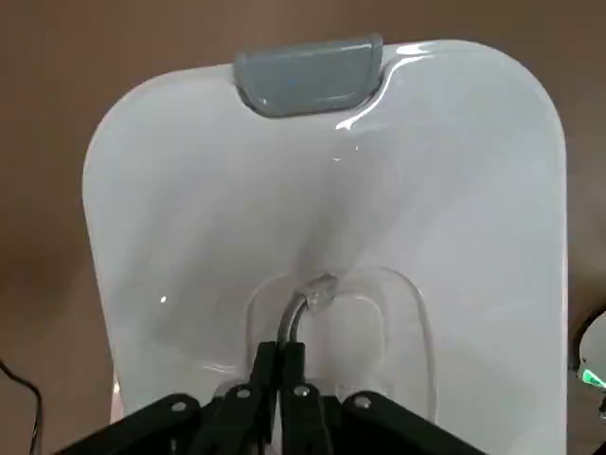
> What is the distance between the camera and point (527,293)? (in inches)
roughly 7.1 in
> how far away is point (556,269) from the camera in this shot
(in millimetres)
roughly 179 mm
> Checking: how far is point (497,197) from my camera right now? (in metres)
roughly 0.174 m
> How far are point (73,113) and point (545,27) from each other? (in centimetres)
roughly 55.0 cm
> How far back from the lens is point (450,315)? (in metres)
roughly 0.182 m
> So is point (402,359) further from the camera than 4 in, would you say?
yes
